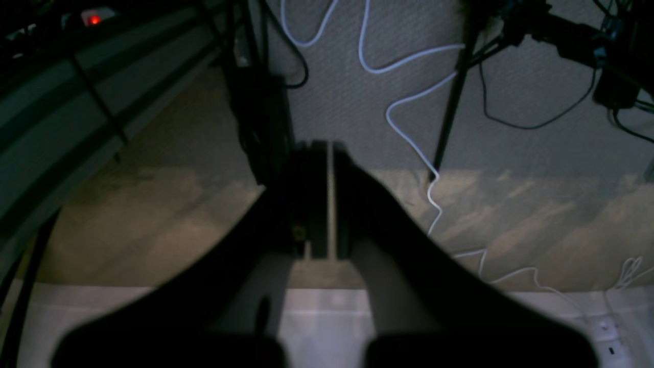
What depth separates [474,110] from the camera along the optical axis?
674 millimetres

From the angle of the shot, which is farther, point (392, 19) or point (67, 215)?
point (67, 215)

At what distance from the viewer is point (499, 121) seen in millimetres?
697

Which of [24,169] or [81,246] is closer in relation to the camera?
[24,169]

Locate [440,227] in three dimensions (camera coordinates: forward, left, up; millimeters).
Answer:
(919, -371, -142)

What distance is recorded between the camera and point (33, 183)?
0.15 metres

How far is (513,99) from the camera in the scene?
662 millimetres

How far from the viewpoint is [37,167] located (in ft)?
0.51

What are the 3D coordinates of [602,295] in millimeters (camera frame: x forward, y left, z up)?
(1153, -1149, -466)

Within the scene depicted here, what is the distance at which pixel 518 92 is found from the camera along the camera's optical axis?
65.2 cm

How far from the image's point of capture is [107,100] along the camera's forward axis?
0.660ft

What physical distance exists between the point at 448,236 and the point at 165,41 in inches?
36.83

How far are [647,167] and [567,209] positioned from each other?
0.23 m

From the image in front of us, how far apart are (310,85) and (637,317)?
5.114 ft

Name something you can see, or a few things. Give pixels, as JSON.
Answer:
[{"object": "white cable", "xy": [405, 137]}]

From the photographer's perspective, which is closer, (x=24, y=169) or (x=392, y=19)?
(x=24, y=169)

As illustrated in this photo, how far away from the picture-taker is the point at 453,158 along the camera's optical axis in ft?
2.49

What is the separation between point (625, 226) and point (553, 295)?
388 millimetres
